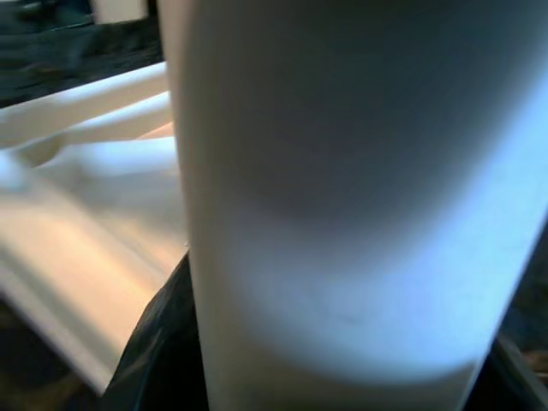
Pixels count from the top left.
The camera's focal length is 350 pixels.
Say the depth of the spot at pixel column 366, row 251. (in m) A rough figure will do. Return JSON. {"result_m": 0.05}
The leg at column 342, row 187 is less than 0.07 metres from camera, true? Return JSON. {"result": true}
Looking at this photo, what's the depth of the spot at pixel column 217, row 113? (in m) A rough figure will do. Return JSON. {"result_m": 0.05}
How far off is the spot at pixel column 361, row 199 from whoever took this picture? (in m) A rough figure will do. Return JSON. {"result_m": 0.05}
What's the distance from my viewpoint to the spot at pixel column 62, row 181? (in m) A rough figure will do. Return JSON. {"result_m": 0.21}
